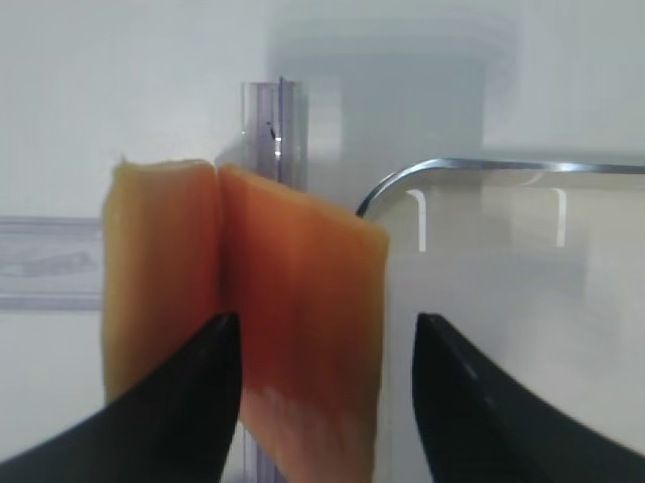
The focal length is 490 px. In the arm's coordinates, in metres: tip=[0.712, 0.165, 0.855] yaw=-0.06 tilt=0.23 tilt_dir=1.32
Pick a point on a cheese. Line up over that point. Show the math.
Cheese: pixel (303, 321)
Spot straight below the gripper: (327, 332)
Gap right in the image ≈ -0.006 m
Gap up in the image ≈ 0.004 m
Image right, in the arm's axes = (cos(yaw), sin(yaw)) = (cos(-0.06), sin(-0.06)) = (0.998, -0.060)
Image up, in the arm's axes = (-sin(yaw), cos(yaw)) = (0.060, 0.998)
Move = gap right × image right + gap up × image up = -0.006 × (0.998, -0.060) + 0.004 × (0.060, 0.998) = (-0.006, 0.004) m
New position = tip + move = (0.712, 0.165) + (-0.006, 0.004) = (0.706, 0.169) m
Length of the move = √((-0.006)² + 0.004²) = 0.007 m
Lined up to begin with (within 0.02 m)? 0.007 < 0.02, so yes
